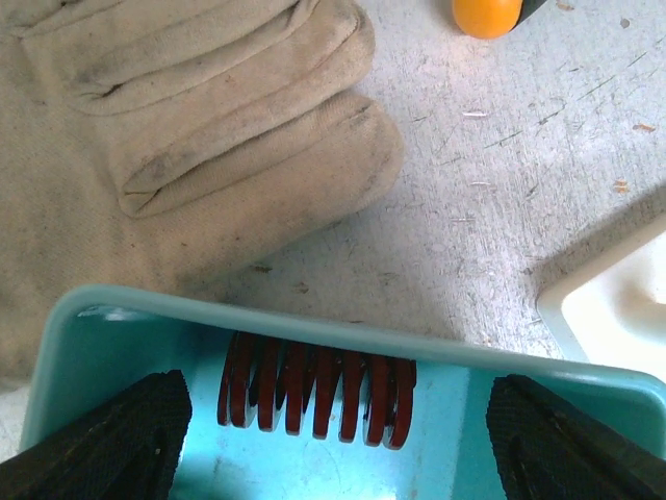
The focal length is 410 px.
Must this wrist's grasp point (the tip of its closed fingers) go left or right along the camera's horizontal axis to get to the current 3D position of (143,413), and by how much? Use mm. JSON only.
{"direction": "left", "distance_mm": 37}

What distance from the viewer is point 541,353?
0.143 metres

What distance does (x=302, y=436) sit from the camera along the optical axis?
0.130 m

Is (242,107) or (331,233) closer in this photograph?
(242,107)

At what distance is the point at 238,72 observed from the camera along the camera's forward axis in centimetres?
12.2

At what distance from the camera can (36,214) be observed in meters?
0.109

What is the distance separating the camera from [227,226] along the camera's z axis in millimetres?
114

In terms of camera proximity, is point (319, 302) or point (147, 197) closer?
point (147, 197)

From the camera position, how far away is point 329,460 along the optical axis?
13.1 cm

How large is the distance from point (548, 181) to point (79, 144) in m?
0.150

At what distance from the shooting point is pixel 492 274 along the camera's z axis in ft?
0.467

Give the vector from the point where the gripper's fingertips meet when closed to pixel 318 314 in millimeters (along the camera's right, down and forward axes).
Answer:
(-8, -14, 42)

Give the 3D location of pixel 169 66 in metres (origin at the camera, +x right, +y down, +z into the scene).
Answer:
(-0.050, -0.055, 0.118)

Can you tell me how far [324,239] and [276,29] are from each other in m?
0.068

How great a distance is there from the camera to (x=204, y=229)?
0.113 metres

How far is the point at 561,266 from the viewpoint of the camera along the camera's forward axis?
14.3cm

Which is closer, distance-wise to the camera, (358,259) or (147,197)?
(147,197)

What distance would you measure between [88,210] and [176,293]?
33 mm

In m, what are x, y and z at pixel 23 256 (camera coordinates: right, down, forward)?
(-0.086, 0.000, 0.109)

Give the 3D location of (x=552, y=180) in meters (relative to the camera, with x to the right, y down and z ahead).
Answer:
(0.076, -0.026, 0.144)

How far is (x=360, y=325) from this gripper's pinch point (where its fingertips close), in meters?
0.045

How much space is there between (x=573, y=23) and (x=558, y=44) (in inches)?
0.41

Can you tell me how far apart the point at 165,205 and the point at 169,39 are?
1.93 inches

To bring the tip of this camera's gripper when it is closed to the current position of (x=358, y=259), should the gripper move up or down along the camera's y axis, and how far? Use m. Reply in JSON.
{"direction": "up", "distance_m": 0.032}
